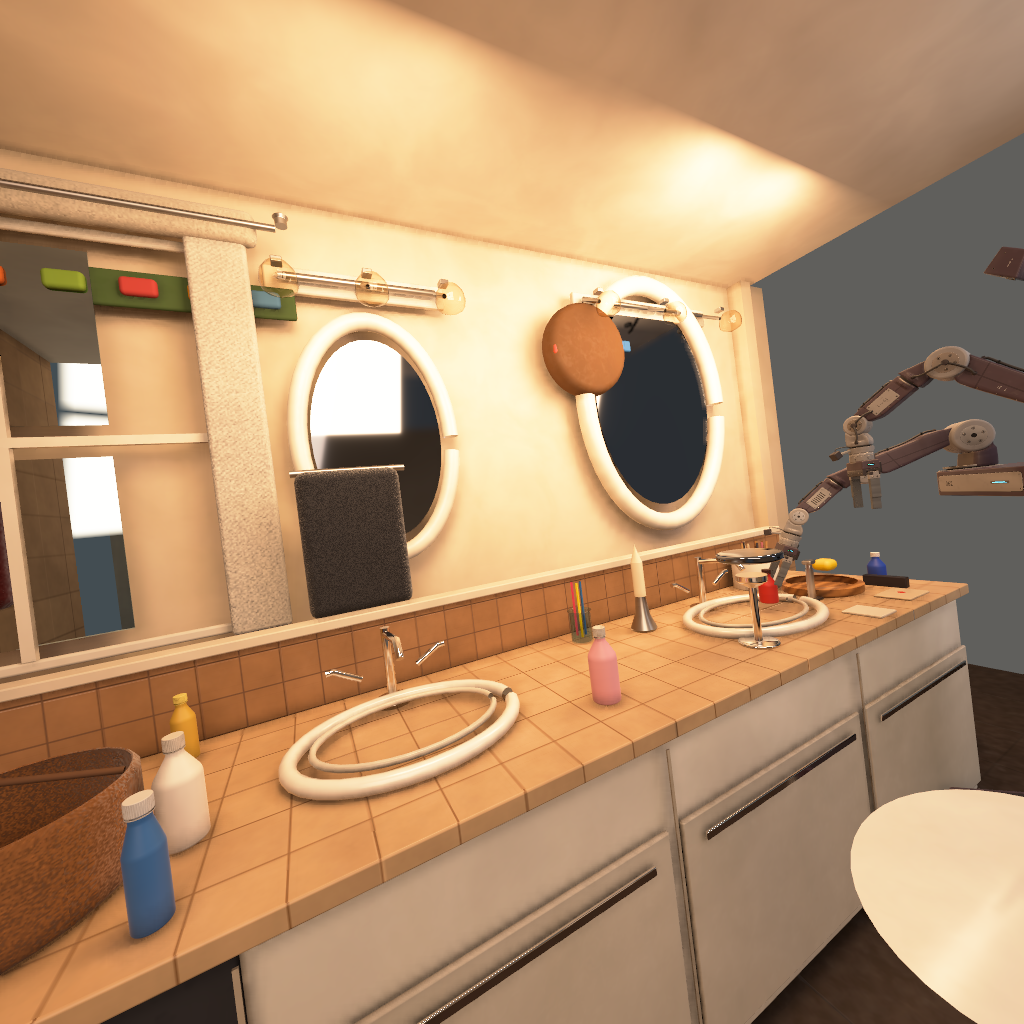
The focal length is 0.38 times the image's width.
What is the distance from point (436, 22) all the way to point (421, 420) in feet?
3.785

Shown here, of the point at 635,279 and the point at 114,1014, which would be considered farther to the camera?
the point at 635,279

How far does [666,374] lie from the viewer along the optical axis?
2.457 m

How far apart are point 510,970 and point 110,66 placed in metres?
2.321

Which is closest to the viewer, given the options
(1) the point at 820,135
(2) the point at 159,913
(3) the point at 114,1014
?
(3) the point at 114,1014

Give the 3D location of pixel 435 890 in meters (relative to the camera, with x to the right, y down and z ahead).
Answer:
(-0.132, 0.652, 0.720)

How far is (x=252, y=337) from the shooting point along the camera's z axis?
4.793ft

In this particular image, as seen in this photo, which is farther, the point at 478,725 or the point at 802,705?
the point at 802,705

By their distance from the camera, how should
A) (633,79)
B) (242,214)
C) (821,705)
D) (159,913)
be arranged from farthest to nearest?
(242,214), (633,79), (821,705), (159,913)

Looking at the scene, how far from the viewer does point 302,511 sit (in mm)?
1318

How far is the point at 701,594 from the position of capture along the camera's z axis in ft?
5.823

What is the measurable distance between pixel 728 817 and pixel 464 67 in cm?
217.3

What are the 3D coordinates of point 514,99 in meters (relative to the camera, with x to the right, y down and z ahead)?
(0.008, -1.340, 1.359)

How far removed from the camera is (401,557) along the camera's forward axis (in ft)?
4.726

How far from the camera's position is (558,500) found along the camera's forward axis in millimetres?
2173

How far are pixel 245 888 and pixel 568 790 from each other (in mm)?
544

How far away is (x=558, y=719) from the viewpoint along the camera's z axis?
1.015 meters

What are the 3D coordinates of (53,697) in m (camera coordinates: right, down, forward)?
(-1.105, 0.447, 1.008)

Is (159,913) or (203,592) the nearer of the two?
(159,913)

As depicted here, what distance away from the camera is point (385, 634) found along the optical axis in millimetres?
1176

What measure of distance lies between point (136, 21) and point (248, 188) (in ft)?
1.761

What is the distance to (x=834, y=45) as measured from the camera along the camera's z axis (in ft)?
4.304

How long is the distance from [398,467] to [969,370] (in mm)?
1711
